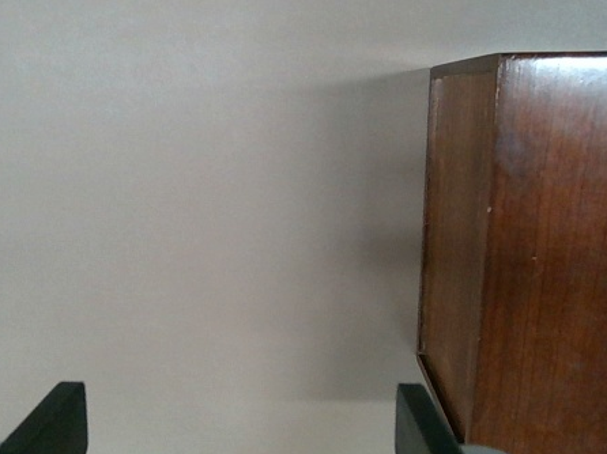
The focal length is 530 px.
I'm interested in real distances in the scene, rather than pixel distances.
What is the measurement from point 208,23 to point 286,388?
0.448 m

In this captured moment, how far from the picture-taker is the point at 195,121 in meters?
0.594

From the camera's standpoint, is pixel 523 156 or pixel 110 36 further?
pixel 110 36

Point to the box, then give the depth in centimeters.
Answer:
(569, 261), 41.2 centimeters

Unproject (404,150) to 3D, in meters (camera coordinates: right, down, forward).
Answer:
(0.114, -0.087, 0.601)

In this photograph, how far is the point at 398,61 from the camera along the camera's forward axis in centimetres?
57.8

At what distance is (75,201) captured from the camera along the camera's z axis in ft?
2.021

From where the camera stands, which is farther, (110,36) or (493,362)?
(110,36)

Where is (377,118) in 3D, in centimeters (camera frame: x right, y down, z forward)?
(8.2, -12.1, 59.3)

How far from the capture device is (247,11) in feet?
1.854

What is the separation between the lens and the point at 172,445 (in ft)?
2.274

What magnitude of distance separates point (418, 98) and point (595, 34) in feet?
0.642

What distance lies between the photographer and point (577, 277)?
0.415m

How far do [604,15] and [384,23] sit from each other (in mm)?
232

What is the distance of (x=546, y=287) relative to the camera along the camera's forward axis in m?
0.417

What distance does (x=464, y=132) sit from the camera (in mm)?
461

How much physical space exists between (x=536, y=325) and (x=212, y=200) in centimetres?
36.3

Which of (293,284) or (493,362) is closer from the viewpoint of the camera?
(493,362)
